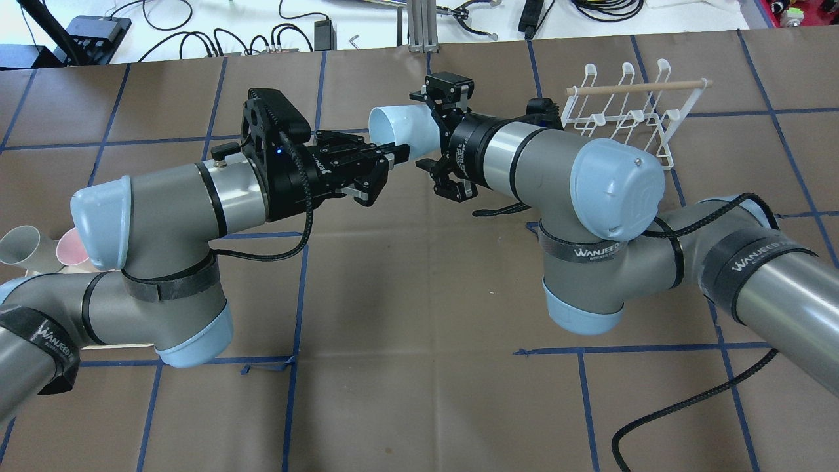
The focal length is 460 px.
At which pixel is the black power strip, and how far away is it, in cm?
(530, 13), 121.3 cm
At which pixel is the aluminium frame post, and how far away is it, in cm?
(421, 29), 100.6 cm
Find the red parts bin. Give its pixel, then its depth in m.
(815, 12), 1.142 m
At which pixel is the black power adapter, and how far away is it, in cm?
(324, 36), 120.5 cm
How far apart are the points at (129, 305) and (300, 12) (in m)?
1.09
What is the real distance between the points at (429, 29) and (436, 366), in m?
0.71
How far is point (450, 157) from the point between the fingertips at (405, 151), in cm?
8.1
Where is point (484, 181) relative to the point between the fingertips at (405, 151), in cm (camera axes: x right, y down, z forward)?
8.4, 4.7, -9.3
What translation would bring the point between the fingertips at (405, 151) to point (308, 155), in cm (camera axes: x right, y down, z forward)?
-9.5, 2.1, -9.5
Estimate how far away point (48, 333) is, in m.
0.41
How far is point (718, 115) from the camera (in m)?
0.95
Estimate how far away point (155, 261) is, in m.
0.41
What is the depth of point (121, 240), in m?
0.38
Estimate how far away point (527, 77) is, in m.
1.02
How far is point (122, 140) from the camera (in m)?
1.02
